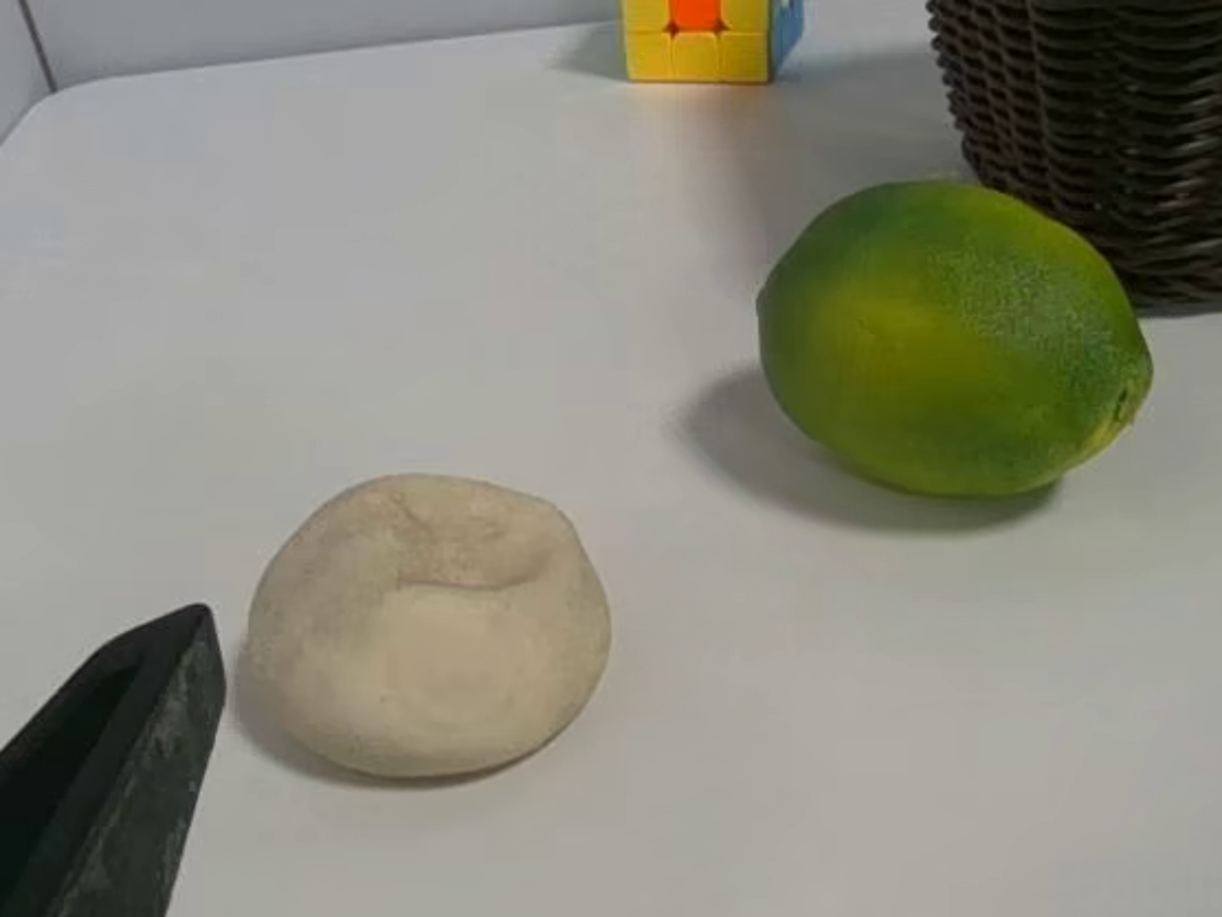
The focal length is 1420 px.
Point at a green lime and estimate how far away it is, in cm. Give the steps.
Location: (954, 337)
Endpoints: (821, 214), (1075, 467)
Apparent size = sqrt((1075 - 821)^2 + (467 - 214)^2) = 359 px
Real size ≈ 7.3 cm
Depth = focal length * real size / apparent size = 1420 * 7.3 / 359 = 28.9 cm
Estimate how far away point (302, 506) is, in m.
0.341
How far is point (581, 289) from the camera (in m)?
0.410
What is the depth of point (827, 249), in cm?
28.9
